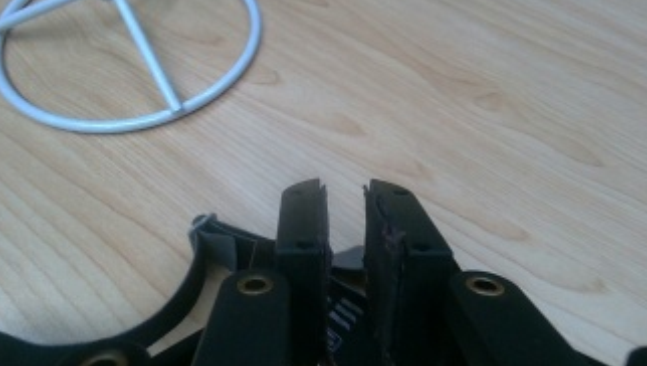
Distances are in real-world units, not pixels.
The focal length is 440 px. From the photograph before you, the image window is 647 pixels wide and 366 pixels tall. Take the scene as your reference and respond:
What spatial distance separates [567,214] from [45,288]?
8.47 inches

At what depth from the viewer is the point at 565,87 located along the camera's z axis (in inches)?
9.21

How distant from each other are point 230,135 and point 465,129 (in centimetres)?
11.2

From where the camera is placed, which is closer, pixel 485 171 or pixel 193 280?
pixel 193 280

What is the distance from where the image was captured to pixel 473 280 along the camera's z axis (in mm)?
73

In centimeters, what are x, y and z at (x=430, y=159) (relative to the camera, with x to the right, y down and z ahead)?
(4.9, -1.0, 20.3)

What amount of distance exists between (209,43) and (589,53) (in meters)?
0.207

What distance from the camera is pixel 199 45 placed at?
229 mm

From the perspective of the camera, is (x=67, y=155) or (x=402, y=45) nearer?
(x=67, y=155)

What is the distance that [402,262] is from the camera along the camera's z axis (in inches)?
3.01

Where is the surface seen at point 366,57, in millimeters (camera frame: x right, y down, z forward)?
(22, -66, 234)

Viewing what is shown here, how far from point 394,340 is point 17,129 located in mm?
198

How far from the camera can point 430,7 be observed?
0.850ft

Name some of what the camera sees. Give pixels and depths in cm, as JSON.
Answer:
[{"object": "black strap", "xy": [177, 310], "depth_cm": 15.6}]

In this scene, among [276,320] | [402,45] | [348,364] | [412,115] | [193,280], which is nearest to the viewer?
[276,320]

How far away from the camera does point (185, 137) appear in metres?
0.198

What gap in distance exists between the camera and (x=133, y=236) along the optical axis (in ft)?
0.561

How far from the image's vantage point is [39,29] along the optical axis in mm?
226
